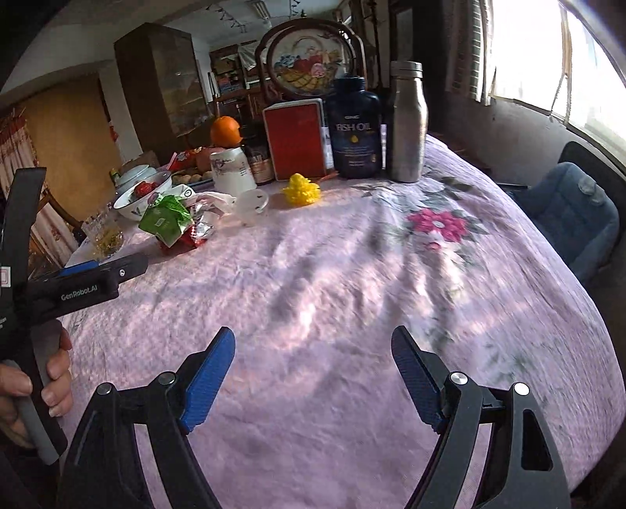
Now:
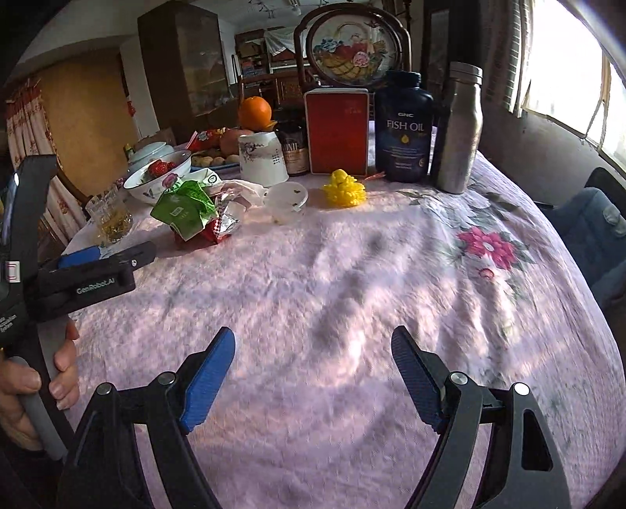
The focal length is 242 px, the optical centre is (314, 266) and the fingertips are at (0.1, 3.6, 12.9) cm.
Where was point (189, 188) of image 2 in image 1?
[167, 201]
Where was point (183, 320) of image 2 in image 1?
[168, 311]
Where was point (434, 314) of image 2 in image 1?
[379, 285]
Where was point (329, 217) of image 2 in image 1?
[288, 215]
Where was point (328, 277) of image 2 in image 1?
[285, 264]
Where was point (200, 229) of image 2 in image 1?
[179, 235]
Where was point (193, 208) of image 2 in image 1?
[172, 218]
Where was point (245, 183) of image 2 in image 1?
[215, 194]
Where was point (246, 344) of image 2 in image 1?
[218, 323]
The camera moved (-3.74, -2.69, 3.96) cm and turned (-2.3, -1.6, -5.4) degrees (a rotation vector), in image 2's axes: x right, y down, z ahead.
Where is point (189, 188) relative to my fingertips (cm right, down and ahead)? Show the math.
Same point in image 1: (167, 201)
Lens distortion: too large to triangulate
Estimated depth ≈ 20.6 cm
Right of the camera ≈ -12.3 cm
Down from the camera ≈ -7.7 cm
From the fingertips = (right, down, depth) - fingertips = (-12.3, -7.7, 20.6) - (0.1, 3.6, 12.9) = (-12.4, -11.3, 7.7) cm
If I closed now, would that point be between the fingertips? no
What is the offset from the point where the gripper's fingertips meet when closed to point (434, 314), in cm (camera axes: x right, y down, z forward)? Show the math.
Same point in image 1: (379, 285)
Lens distortion: too large to triangulate
Estimated depth ≈ 19.1 cm
Right of the camera ≈ 10.6 cm
Down from the camera ≈ 4.3 cm
From the fingertips = (right, down, depth) - fingertips = (10.6, 4.3, 19.1) - (0.1, 3.6, 12.9) = (10.5, 0.7, 6.2) cm
If I closed now, would that point be between the fingertips? no
